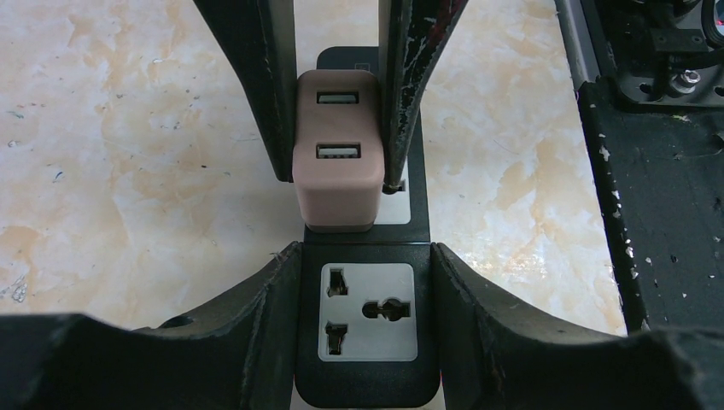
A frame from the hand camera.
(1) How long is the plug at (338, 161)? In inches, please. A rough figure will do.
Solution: 2
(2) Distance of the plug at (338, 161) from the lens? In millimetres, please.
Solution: 101
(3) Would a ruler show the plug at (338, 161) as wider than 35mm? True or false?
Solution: false
